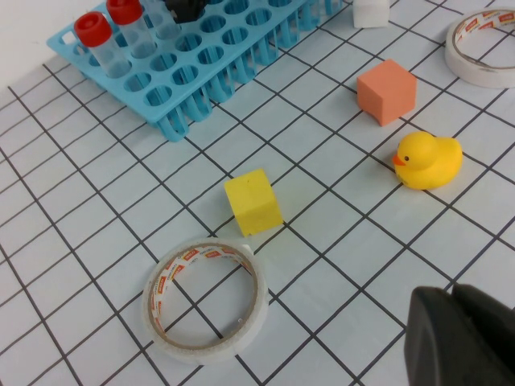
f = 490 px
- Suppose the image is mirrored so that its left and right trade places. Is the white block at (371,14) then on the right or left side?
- Left.
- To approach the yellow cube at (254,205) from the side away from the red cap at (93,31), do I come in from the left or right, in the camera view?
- Right.
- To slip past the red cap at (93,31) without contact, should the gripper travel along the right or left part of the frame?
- Right.
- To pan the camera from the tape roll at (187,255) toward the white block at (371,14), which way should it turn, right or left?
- Right.
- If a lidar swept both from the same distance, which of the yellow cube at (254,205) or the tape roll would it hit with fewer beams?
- The yellow cube.
